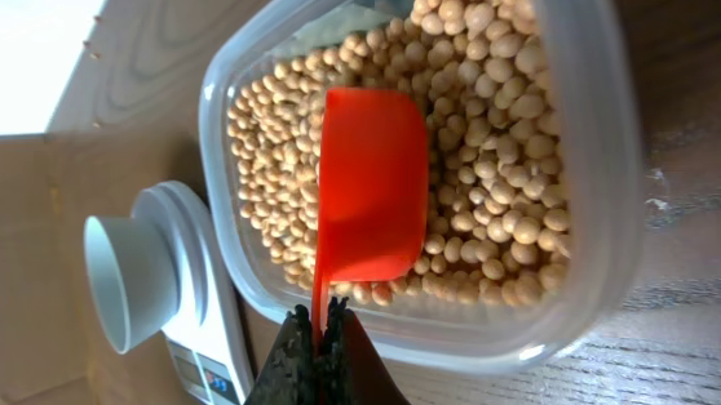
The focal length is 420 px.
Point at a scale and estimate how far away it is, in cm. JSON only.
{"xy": [197, 319], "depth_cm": 34.8}
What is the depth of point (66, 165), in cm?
85.1
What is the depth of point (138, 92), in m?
0.460
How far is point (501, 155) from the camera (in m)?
0.112
